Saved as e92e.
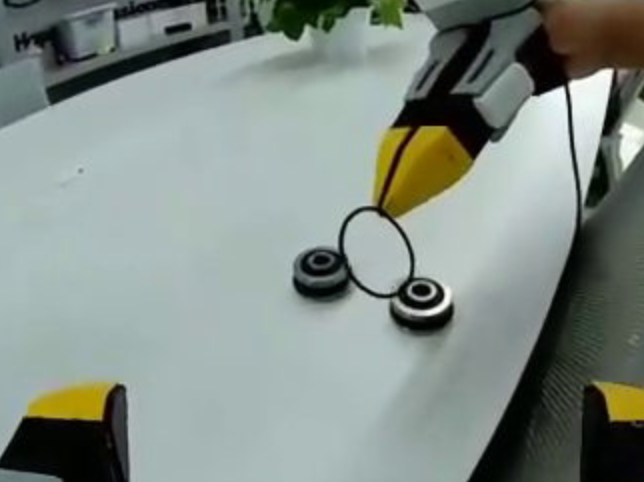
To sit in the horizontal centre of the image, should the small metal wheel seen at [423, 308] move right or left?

Left

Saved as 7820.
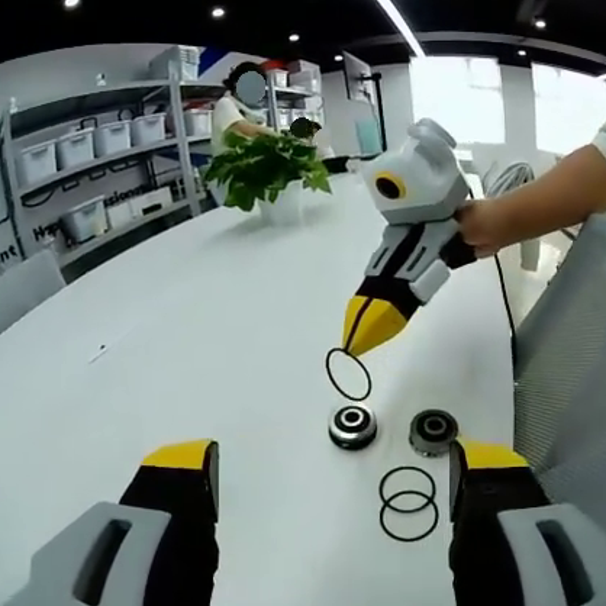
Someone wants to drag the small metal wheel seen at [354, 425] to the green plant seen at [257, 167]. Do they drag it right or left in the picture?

Left

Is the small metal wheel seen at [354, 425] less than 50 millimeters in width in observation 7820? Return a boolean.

True

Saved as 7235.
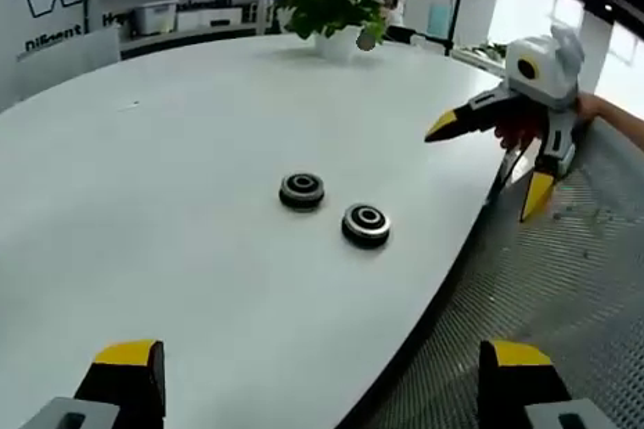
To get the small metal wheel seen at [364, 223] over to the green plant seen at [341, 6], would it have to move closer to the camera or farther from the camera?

Farther

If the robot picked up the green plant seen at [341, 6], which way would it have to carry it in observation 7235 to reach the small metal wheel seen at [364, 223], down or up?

Down

